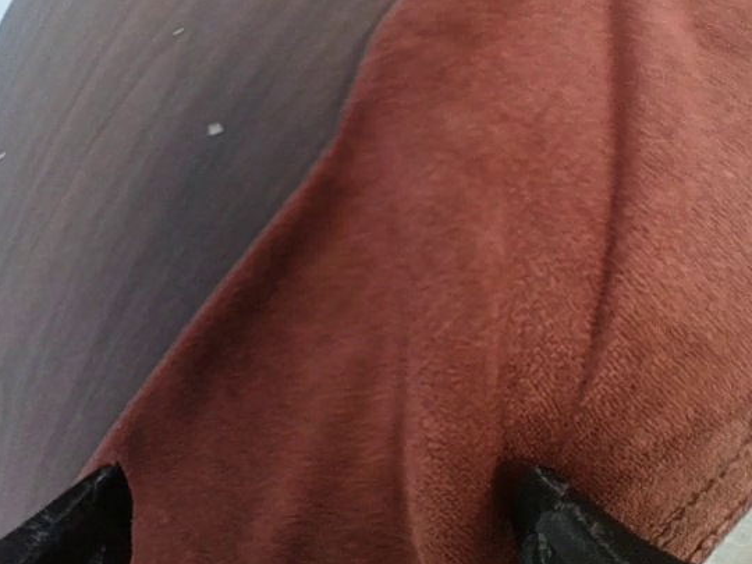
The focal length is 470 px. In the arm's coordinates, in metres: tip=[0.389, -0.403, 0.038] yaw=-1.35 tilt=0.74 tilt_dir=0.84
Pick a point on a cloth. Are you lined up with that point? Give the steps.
Cloth: at (506, 275)
Spot straight below the gripper: (353, 480)
Error right in the picture: about 0.036 m
Error up in the picture: about 0.048 m
Picture right, in the arm's axes = (cos(yaw), sin(yaw)) = (cos(-1.35), sin(-1.35)) = (0.219, -0.976)
Picture up, in the arm's axes = (-sin(yaw), cos(yaw)) = (0.976, 0.219)
Move = error right * picture right + error up * picture up = 0.036 * (0.219, -0.976) + 0.048 * (0.976, 0.219) = (0.055, -0.025) m
Target = tip + move = (0.389, -0.403) + (0.055, -0.025) = (0.444, -0.428) m
Length of the move = sqrt(0.055^2 + (-0.025)^2) = 0.060 m
Lined up (within 0.02 m)? 0.060 >= 0.02, so no
